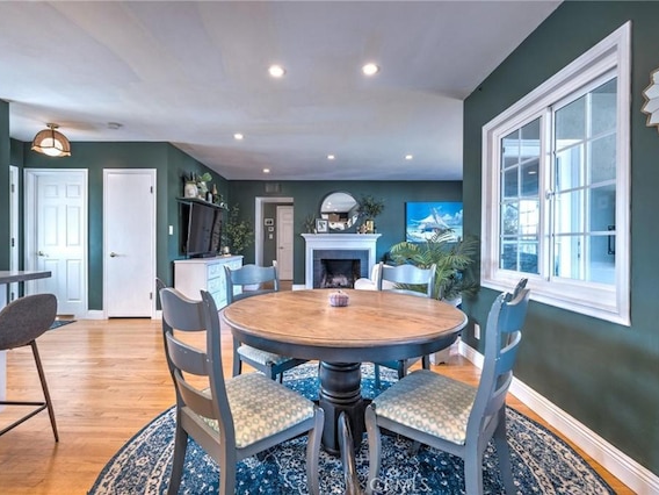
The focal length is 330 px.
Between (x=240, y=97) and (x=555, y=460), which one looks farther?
(x=240, y=97)

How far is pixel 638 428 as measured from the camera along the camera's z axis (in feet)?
4.95

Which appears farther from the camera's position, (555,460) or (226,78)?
(226,78)

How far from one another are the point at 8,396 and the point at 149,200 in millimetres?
2796

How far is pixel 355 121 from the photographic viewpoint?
12.3 feet

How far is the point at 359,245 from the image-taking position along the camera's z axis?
7.04 m

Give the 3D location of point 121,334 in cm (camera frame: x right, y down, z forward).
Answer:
(-242, 100, 377)

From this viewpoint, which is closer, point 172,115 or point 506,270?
point 506,270

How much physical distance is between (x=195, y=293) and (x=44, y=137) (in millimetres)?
2419

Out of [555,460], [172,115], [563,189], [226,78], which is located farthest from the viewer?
[172,115]

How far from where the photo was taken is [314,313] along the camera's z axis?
5.14 feet

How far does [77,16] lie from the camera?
1877 millimetres

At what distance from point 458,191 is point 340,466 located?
699 cm

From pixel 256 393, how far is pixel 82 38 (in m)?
2.45

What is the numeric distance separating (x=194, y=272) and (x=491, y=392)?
4.23 meters

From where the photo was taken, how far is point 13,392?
229cm

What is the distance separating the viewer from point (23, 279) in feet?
5.80

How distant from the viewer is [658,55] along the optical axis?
1.41 m

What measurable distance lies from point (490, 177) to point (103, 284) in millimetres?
4781

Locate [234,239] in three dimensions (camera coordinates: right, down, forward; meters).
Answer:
(-2.06, -0.16, 7.16)

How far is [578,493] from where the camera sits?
4.83 ft

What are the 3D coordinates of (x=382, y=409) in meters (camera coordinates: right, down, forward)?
(0.20, 0.62, 1.29)

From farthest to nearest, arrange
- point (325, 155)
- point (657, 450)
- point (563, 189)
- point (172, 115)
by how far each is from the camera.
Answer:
point (325, 155) > point (172, 115) > point (563, 189) > point (657, 450)
